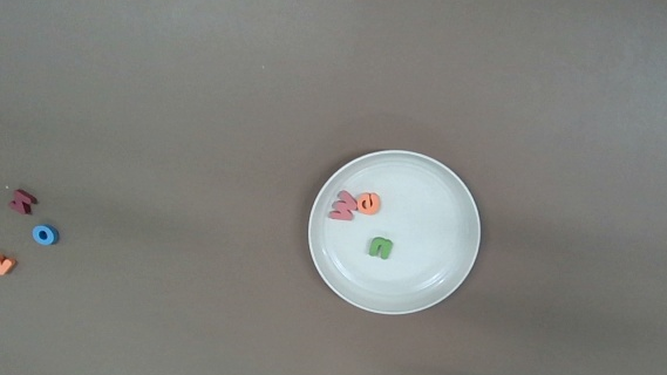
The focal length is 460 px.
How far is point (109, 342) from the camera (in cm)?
60.1
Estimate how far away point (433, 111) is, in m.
0.502
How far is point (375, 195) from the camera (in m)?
0.526
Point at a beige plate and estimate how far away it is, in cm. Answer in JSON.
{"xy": [440, 260], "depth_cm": 55.1}
